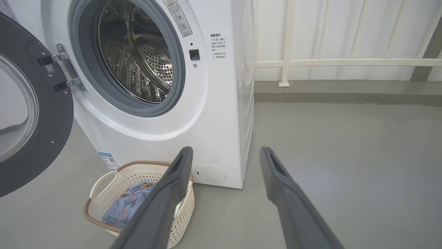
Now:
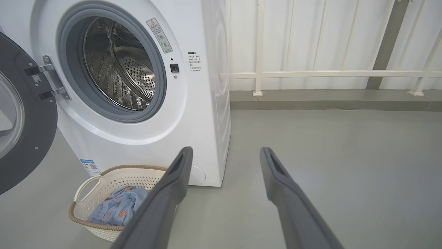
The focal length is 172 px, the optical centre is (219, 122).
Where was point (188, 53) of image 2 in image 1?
[211, 35]
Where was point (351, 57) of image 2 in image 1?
[396, 43]
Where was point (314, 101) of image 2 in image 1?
[349, 93]
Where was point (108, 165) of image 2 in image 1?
[126, 161]
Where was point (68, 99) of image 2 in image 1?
[84, 90]
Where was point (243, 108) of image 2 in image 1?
[268, 100]
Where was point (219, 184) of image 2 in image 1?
[240, 186]
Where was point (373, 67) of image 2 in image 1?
[424, 56]
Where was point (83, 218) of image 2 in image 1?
[99, 215]
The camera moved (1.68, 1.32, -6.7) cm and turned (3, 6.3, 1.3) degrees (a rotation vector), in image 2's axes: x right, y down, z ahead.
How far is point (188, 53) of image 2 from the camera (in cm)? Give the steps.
Same point in image 1: (211, 35)
Lens distortion: small
Corrected for the turn = (211, 35) rotated by (-3, -6.3, -1.3) degrees = (190, 46)
Disparity in y = 46 - 53 = -7 px, too small to triangulate
Depth ≈ 40.1 cm
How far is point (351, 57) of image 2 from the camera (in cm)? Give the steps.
Same point in image 1: (396, 43)
Lens distortion: too large to triangulate
Depth ≈ 108.7 cm
